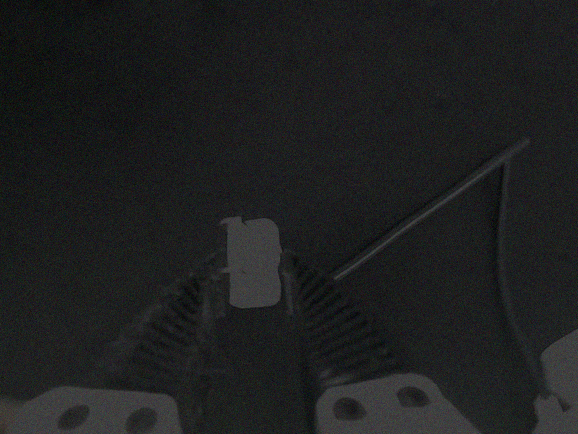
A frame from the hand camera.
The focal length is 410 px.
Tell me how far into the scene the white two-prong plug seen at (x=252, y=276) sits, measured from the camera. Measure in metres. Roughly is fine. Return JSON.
{"value_m": 0.12}
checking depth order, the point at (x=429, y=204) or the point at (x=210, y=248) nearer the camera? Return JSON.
{"value": "point at (x=210, y=248)"}
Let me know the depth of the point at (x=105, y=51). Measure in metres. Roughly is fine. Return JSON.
{"value_m": 0.13}
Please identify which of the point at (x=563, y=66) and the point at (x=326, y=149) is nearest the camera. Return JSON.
{"value": "point at (x=326, y=149)"}
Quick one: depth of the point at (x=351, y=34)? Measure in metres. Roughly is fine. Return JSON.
{"value_m": 0.15}
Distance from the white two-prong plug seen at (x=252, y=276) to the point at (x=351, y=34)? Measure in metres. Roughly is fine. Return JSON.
{"value_m": 0.10}
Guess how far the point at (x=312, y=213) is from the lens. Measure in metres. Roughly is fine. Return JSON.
{"value_m": 0.16}
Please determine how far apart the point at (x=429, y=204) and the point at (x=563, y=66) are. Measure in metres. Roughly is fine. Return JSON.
{"value_m": 0.09}
